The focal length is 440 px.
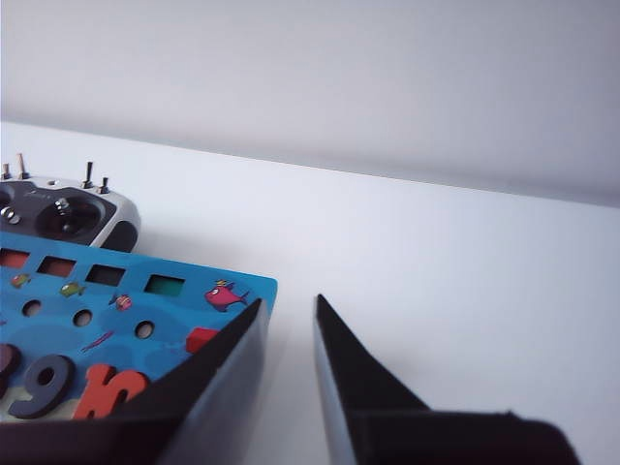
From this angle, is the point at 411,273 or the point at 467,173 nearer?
the point at 411,273

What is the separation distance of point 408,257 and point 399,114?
0.179 metres

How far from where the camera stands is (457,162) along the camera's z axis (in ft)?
1.737

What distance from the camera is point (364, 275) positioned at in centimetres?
40.5

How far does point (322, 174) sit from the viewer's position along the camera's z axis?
1.770 ft

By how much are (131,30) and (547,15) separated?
17.38 inches

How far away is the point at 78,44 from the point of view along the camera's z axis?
53.3cm

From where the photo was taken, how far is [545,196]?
0.536 meters

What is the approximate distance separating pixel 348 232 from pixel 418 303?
11.2 cm

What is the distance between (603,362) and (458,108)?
0.288 metres

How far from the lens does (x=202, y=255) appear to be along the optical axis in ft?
1.392

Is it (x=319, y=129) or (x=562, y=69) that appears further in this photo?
(x=319, y=129)

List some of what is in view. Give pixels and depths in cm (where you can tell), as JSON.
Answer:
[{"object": "remote control", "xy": [68, 213]}, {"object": "white table", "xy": [466, 290], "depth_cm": 39.3}]

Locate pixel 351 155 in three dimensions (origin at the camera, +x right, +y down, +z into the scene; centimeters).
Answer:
(4.4, -9.5, 55.2)

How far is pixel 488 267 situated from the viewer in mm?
416

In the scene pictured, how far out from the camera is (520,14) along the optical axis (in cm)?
41.8

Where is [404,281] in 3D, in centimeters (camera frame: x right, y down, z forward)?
(8.1, 4.6, 40.1)

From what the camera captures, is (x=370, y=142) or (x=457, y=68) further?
(x=370, y=142)
